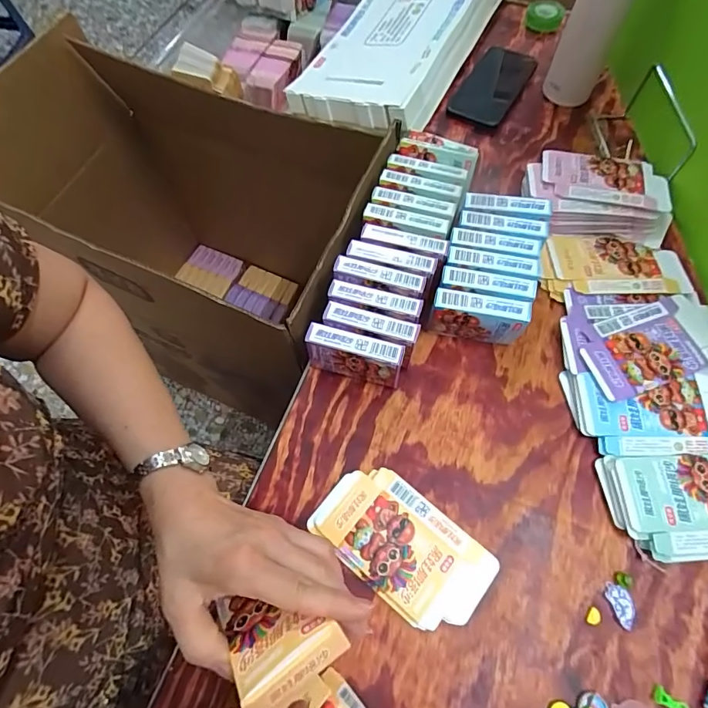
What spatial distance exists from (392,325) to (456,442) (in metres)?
0.134

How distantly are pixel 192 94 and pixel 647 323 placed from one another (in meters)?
0.667

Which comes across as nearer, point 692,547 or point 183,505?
point 183,505

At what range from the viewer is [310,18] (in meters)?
0.836

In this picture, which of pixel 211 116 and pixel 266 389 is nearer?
pixel 211 116

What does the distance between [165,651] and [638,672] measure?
1.353ft

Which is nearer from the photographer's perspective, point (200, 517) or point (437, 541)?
point (200, 517)

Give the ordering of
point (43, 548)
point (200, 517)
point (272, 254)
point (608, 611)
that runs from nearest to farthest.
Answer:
point (43, 548)
point (200, 517)
point (608, 611)
point (272, 254)

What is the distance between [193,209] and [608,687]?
3.608 ft

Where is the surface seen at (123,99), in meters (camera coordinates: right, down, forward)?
(-0.415, -0.456, 0.799)

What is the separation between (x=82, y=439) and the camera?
17.37 inches

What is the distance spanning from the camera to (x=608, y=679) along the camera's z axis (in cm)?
36.5

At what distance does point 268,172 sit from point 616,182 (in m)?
0.582

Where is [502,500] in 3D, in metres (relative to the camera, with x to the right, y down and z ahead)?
(0.141, 0.138, 0.422)

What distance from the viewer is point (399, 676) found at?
0.364 meters

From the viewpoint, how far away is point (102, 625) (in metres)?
0.341

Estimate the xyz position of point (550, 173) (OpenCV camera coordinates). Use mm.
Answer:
(243, -224, 551)

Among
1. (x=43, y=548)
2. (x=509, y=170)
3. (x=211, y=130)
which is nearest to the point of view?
(x=43, y=548)

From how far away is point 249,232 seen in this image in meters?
1.074

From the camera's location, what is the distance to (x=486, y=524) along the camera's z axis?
1.354ft

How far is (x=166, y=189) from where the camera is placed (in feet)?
3.348

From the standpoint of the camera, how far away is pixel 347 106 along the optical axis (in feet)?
1.961

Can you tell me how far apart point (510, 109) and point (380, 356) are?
1.535 feet
